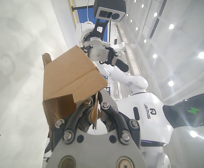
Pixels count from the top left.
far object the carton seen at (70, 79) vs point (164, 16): point (164, 16)
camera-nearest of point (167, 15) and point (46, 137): point (46, 137)
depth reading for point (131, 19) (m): 5.34
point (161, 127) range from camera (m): 0.35
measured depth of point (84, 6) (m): 2.06
